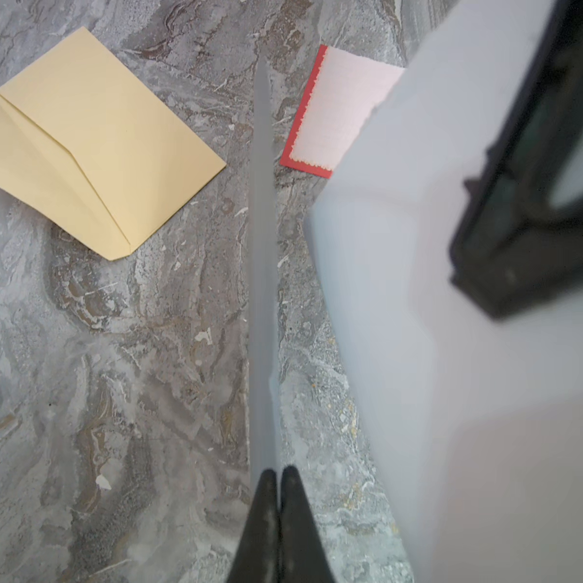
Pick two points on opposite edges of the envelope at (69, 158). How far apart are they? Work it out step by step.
True span ~ 14.5 cm
Opposite edges: (26, 203), (142, 84)
Span in pixels = sqrt((142 - 26)**2 + (203 - 84)**2) = 166 px
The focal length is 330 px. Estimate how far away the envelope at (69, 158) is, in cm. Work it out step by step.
Distance from the camera = focal length * true span / span in pixels = 330 * 14.5 / 166 = 28.8 cm
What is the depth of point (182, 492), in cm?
22.6
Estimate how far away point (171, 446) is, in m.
0.23
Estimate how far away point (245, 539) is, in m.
0.07
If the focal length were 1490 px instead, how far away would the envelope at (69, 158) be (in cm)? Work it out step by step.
Distance from the camera = focal length * true span / span in pixels = 1490 * 14.5 / 166 = 130.2 cm
